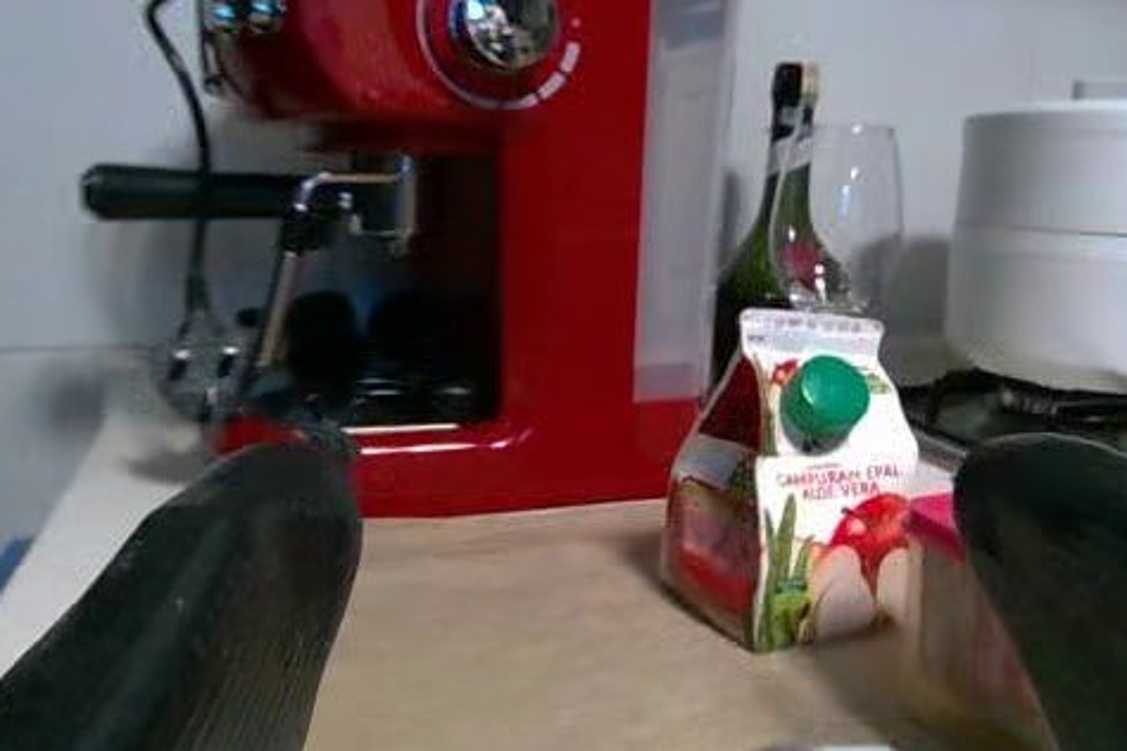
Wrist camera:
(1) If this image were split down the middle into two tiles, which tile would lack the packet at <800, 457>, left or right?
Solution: left
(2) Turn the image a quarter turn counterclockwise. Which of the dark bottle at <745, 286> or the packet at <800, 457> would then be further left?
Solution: the dark bottle
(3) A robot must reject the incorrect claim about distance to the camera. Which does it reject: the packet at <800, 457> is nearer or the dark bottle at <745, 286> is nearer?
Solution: the dark bottle is nearer
